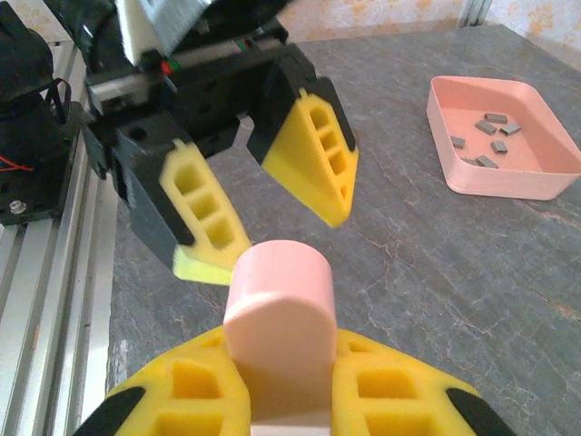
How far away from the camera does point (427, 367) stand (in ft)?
0.230

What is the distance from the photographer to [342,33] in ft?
2.339

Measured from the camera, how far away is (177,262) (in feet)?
0.445

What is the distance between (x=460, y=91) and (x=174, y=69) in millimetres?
434

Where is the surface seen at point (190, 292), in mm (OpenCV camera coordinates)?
(-86, 64, 294)

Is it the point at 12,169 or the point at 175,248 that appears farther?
the point at 12,169

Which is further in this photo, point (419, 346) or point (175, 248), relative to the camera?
point (419, 346)

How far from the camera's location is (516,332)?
27.7 centimetres

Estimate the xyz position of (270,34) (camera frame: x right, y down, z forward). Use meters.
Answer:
(-0.012, -0.088, 0.172)

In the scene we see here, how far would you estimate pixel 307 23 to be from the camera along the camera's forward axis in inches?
26.73

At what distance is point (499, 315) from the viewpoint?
287 millimetres

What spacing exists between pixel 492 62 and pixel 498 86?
171 mm

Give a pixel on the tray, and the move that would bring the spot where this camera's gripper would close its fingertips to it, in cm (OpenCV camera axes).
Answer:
[545,182], offset (24.7, -6.8, 25.3)

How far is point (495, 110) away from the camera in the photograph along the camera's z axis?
0.477 metres

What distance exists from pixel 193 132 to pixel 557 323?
0.311 m

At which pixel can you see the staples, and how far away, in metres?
(485,125), 0.450 metres

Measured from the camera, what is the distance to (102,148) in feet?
0.461

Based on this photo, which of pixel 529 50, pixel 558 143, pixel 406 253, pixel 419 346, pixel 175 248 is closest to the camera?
pixel 175 248

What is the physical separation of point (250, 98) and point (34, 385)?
0.245m
